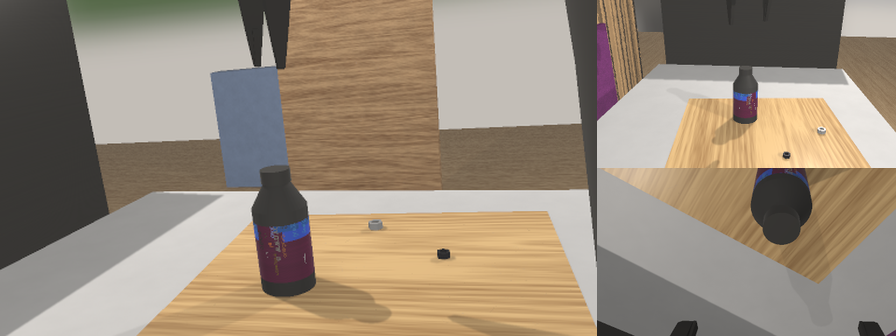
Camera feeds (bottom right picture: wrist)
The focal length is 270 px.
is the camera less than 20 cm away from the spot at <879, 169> no
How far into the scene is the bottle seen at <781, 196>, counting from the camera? The depth is 22.0 cm.
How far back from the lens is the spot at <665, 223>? The spot at <665, 223> sits about 37.1 cm away.
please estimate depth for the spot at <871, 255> 36.7 cm from the camera.
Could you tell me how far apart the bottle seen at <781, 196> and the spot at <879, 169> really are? It comes to 15.3 cm.
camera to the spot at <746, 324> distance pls The camera is 47.7 cm from the spot at <746, 324>.
